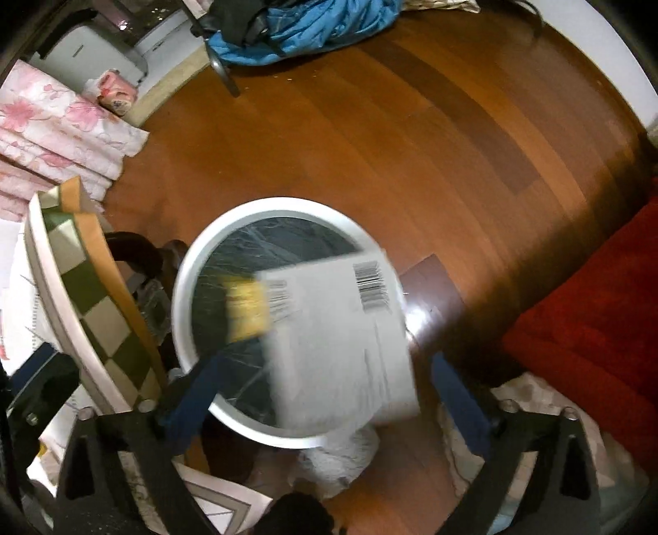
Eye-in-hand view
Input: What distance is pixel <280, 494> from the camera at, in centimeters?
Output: About 46.9 centimetres.
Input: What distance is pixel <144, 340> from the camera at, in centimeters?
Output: About 36.8 centimetres.
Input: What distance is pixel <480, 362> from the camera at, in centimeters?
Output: About 41.3 centimetres.
